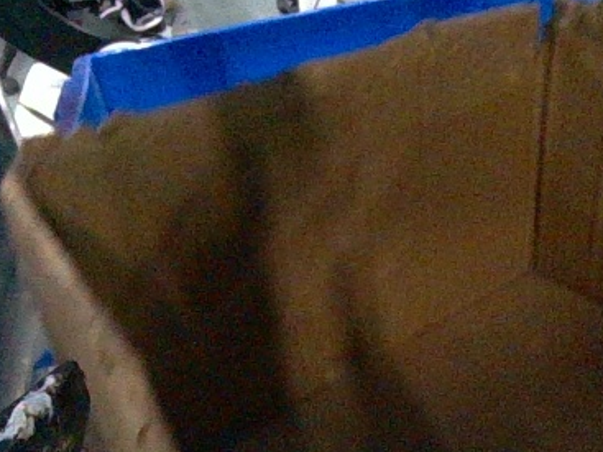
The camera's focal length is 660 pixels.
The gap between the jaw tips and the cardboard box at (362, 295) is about 0.301 meters.
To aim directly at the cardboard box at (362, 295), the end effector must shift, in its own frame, down.
